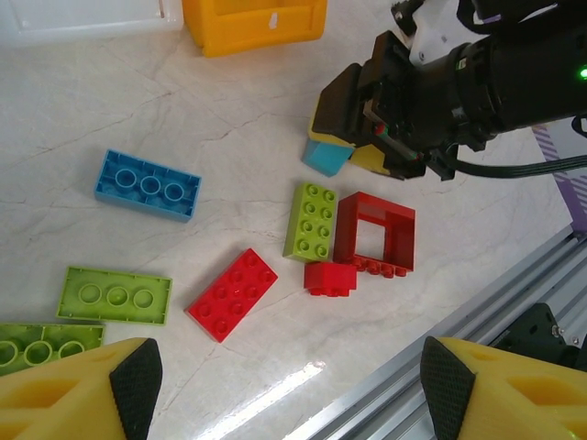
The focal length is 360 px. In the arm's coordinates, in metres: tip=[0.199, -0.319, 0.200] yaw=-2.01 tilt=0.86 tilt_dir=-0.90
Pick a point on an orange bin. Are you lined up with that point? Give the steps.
Orange bin: at (252, 23)
Spot straight below the gripper: (170, 339)
Gap right in the image ≈ 0.034 m
Gap up in the image ≈ 0.238 m
Image right, in the arm's axes = (cos(yaw), sin(yaw)) = (cos(-2.01), sin(-2.01)) = (-0.425, -0.905)
Image up, in the arm's axes = (-sin(yaw), cos(yaw)) = (0.905, -0.425)
Move = gap right × image right + gap up × image up = 0.034 × (-0.425, -0.905) + 0.238 × (0.905, -0.425) = (0.201, -0.132) m
Goal = tip + move = (0.199, -0.319) + (0.201, -0.132) = (0.400, -0.451) m
Length of the move = √(0.201² + (-0.132)²) = 0.240 m
Lined up (within 0.02 m)? 0.240 ≥ 0.02, so no
